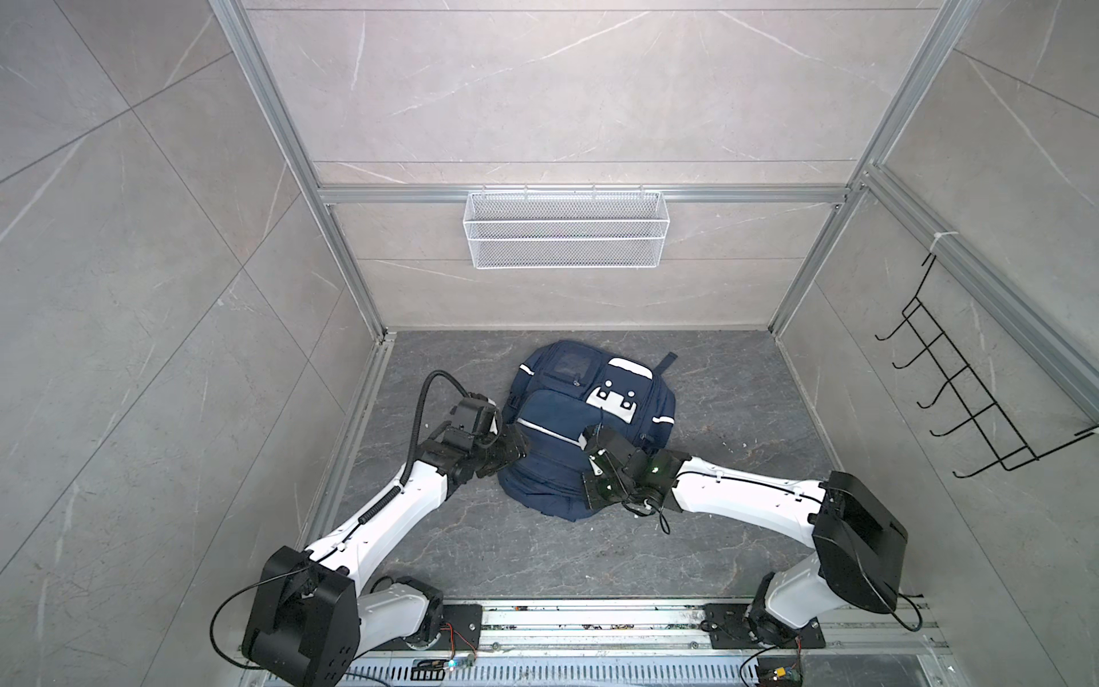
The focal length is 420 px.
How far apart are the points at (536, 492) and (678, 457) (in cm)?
35.4
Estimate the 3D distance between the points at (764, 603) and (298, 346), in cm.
100.1
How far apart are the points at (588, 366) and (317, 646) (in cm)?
77.4
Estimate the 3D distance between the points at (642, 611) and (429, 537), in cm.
44.3
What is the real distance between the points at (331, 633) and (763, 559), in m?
0.771
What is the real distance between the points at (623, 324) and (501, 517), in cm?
67.3
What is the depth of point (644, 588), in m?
0.796
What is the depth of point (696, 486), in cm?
54.4
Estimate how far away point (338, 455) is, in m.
1.028
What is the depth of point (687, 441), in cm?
100.1
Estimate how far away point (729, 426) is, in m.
1.028
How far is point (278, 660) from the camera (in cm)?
40.7
